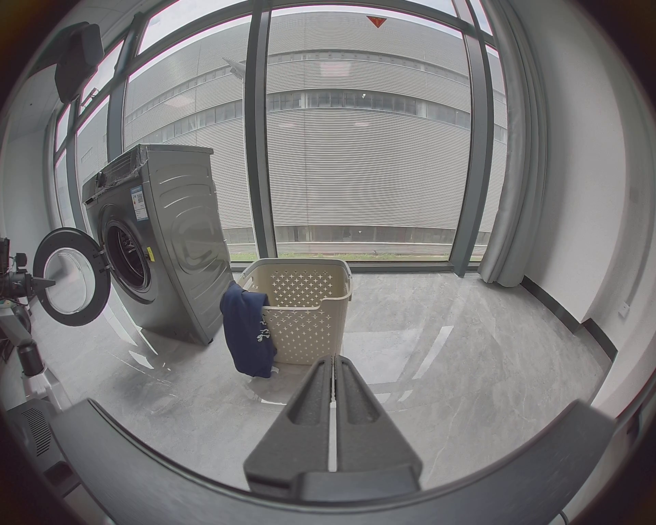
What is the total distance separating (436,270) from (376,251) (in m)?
0.530

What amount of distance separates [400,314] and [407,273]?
496 mm

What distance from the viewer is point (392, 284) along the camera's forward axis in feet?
3.807

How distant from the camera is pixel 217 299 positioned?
76.9cm

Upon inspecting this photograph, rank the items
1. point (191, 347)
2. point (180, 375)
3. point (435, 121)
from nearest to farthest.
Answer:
point (180, 375), point (191, 347), point (435, 121)

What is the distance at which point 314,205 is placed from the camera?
1.175 metres

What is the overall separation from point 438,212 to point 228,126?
5.267 feet

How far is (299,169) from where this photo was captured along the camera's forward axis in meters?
1.065

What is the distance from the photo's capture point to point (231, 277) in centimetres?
91.0

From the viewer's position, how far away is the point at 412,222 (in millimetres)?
1224

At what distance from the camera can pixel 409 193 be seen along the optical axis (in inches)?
44.46

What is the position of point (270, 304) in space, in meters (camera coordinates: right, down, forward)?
(-0.264, 0.194, 0.778)

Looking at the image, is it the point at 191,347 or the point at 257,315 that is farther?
the point at 191,347

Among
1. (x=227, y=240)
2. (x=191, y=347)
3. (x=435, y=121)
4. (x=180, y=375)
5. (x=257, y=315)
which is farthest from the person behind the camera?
(x=227, y=240)

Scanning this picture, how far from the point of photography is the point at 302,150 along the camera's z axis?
100.9 centimetres

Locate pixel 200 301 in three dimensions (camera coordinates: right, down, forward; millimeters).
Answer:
(-548, 169, 645)

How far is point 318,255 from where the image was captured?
1.339 meters

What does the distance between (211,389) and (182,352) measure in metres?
0.276

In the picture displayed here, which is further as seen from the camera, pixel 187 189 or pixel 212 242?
pixel 212 242

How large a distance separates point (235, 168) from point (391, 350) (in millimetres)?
1402

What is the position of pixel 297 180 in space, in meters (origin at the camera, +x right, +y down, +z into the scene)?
(-0.205, -0.539, 1.097)

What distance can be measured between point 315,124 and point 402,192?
732mm

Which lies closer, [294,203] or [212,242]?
[212,242]
